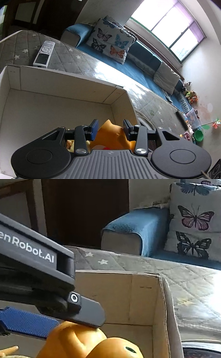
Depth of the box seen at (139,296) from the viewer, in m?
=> 0.273m.
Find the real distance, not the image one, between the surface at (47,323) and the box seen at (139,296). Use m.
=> 0.117m.
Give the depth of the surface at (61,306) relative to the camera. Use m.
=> 0.132m.
